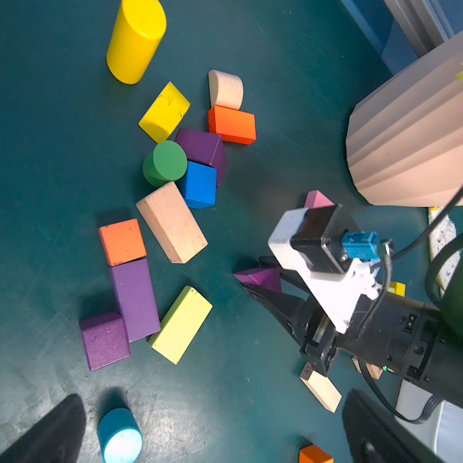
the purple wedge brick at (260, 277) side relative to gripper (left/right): right
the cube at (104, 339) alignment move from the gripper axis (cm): left 7.8, down 5.2
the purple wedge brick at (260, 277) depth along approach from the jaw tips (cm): 16.4
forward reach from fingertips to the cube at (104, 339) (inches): 3.1
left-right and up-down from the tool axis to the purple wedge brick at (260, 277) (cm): right 4.9, down 5.6
